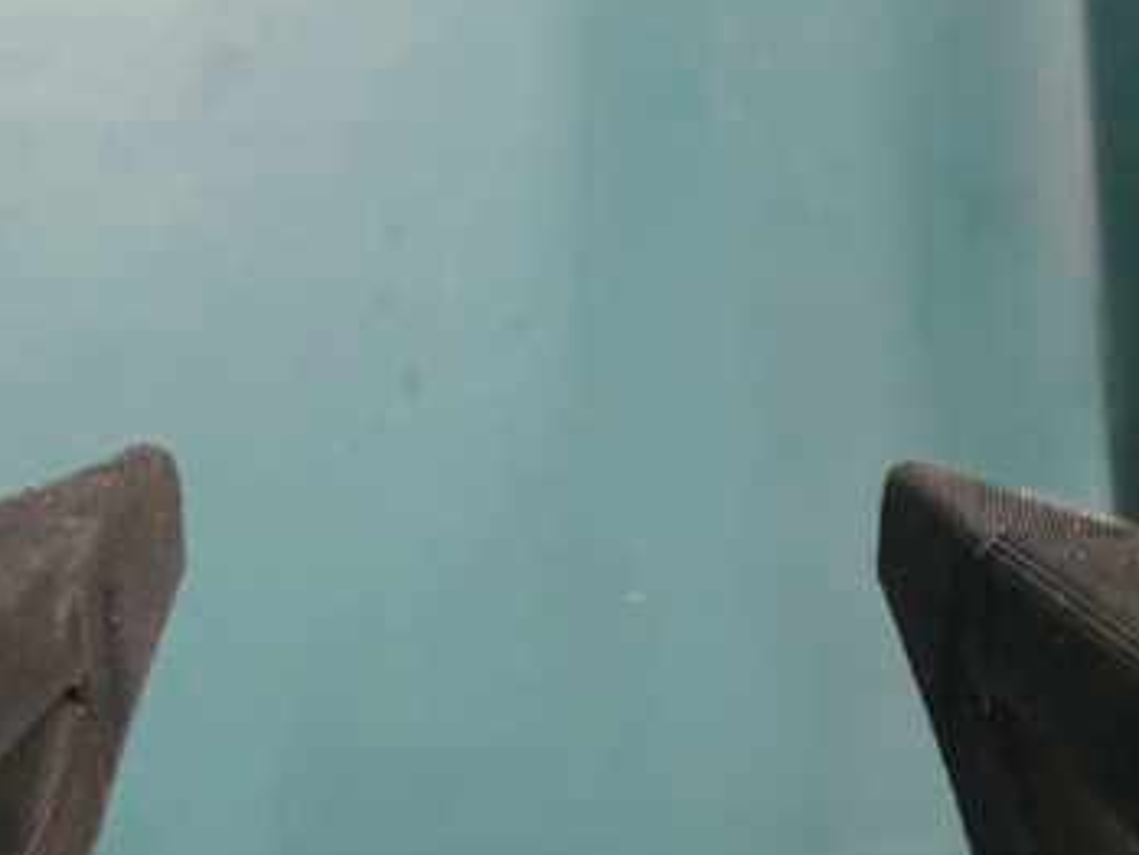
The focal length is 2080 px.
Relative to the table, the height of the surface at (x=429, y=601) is 0 cm.
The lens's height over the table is 25 cm.
